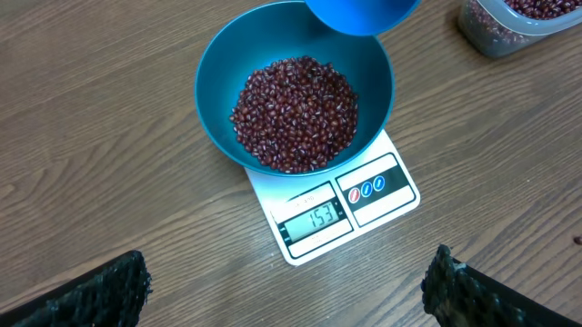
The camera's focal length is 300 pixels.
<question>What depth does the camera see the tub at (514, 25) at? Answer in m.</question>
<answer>0.299 m.</answer>
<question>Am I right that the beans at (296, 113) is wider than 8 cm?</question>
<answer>Yes.</answer>
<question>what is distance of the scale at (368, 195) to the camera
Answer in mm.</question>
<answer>302 mm.</answer>
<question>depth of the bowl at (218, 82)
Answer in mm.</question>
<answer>281 mm.</answer>
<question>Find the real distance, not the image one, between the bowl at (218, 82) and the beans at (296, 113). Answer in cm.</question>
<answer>8.0 cm.</answer>
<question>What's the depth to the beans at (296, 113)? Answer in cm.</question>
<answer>29.4 cm.</answer>
